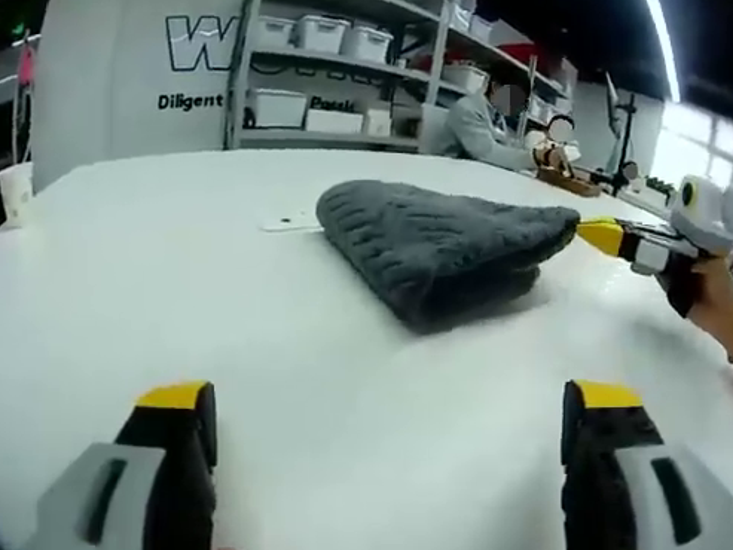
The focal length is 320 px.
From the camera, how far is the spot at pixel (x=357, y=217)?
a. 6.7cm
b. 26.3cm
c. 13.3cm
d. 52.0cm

b. 26.3cm

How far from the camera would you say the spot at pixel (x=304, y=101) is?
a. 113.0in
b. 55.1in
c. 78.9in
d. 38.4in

c. 78.9in

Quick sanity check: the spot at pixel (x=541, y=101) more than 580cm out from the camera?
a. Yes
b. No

b. No

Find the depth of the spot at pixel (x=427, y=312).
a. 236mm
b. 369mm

a. 236mm

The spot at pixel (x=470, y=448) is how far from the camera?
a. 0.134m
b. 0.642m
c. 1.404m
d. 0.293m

a. 0.134m

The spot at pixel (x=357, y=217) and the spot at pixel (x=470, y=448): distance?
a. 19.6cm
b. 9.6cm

a. 19.6cm

